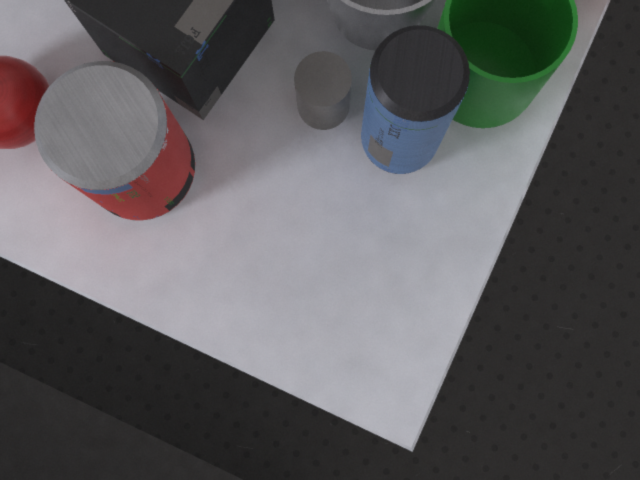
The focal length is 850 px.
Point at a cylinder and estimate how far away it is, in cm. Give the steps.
Position in the image: (323, 89)
Opposite edges: (295, 90), (350, 90)
Size in the image = 350 − 295 = 55 px
Actual size ≈ 3.4 cm
Depth = focal length × actual size / size in the image = 850 × 3.4 / 55 = 52.5 cm
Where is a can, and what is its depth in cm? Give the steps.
Position in the image: (115, 140)
Opposite edges: (82, 192), (154, 86)
Size in the image = √((154 − 82)² + (192 − 86)²) = 128 px
Actual size ≈ 7.1 cm
Depth = focal length × actual size / size in the image = 850 × 7.1 / 128 = 47.1 cm
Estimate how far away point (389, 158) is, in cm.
53.5
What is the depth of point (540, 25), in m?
0.546
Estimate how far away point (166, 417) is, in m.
1.261
